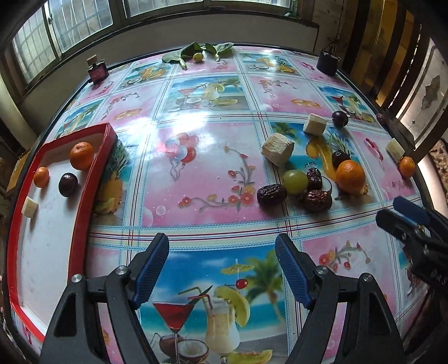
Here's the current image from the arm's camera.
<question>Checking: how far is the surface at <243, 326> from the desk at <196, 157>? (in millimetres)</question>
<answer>Approximately 171 millimetres.</answer>
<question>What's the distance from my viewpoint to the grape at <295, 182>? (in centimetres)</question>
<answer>Approximately 14.8 centimetres.</answer>
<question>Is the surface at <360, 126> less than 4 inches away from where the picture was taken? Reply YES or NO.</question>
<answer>NO.</answer>
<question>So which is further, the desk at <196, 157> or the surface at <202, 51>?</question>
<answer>The surface at <202, 51>.</answer>
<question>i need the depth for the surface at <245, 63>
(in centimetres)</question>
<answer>Approximately 31.5 centimetres.</answer>
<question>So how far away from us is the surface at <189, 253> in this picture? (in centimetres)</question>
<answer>Approximately 13.7 centimetres.</answer>
